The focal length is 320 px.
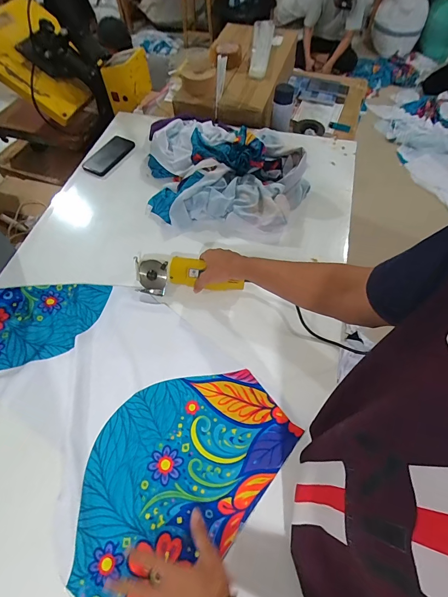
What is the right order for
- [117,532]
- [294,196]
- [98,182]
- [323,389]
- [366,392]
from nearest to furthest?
[366,392] < [117,532] < [323,389] < [294,196] < [98,182]

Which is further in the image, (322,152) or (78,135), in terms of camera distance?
(78,135)

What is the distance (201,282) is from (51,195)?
733 millimetres

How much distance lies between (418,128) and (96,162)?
2.11m

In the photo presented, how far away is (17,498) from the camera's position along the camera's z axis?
540mm

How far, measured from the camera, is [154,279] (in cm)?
72.0

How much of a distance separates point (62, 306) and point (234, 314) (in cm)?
38.3

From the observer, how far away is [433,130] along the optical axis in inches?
80.68

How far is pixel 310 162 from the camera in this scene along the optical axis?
2.987 feet

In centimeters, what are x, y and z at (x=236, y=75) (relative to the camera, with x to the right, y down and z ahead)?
(4.5, -78.2, 113.0)

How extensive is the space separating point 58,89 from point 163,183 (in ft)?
2.08

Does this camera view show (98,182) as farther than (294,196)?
Yes

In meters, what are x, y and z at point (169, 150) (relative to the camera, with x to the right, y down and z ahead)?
(-0.154, -0.419, 0.911)

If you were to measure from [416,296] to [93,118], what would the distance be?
126.7cm

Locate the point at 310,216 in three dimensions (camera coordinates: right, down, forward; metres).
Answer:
(0.218, -0.207, 0.810)

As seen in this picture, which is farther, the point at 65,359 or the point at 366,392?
the point at 65,359

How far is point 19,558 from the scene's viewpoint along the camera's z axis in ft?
1.63

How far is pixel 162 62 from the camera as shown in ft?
7.66

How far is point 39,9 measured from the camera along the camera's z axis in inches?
43.82

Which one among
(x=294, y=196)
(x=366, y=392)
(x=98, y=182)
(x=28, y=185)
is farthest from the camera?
(x=28, y=185)

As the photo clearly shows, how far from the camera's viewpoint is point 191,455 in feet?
1.84

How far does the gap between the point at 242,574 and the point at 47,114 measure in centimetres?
139.7

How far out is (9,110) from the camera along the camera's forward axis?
3.785 feet
